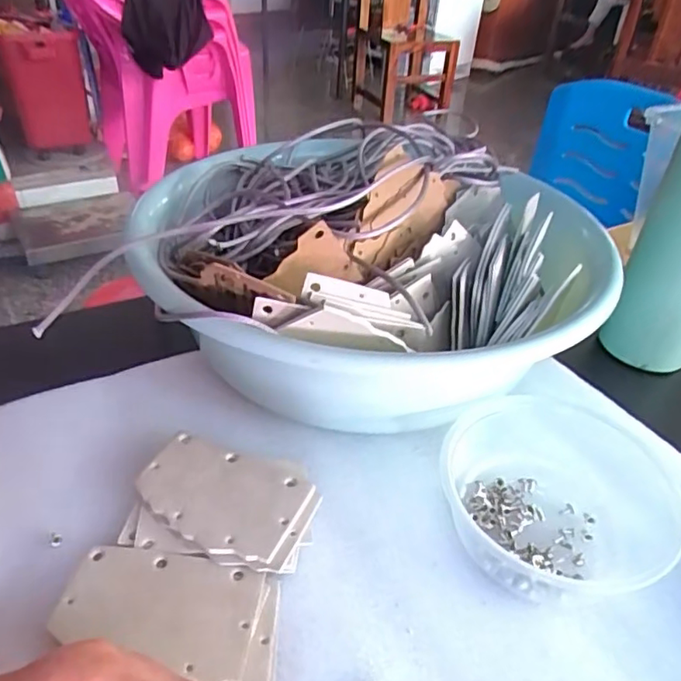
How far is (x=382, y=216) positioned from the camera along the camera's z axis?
14.61 inches

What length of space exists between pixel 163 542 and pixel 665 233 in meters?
0.367

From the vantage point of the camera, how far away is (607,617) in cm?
27.1

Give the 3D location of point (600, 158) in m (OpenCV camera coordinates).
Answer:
(0.482, -0.337, 1.079)

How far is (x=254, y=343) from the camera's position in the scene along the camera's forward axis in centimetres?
26.7

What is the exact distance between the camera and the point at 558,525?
310 mm

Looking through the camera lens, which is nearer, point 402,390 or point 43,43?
point 402,390

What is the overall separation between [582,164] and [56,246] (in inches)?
61.55

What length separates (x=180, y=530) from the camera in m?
0.282

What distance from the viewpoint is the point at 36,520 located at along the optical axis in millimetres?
293

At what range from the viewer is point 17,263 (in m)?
1.869

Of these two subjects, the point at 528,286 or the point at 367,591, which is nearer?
the point at 367,591

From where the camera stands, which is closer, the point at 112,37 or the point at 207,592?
the point at 207,592

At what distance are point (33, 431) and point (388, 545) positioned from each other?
214 millimetres

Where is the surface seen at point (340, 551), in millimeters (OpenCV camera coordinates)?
(0, 105, 290)

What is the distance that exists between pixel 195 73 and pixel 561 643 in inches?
81.50

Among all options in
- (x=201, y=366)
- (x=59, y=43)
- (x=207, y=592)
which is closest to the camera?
(x=207, y=592)

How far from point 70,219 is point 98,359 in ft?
5.818

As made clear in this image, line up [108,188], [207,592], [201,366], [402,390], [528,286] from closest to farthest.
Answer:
1. [207,592]
2. [402,390]
3. [528,286]
4. [201,366]
5. [108,188]

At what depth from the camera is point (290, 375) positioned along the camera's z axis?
277 mm

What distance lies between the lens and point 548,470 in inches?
13.18

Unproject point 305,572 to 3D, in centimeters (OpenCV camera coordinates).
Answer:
(-1.6, 11.1, 27.8)
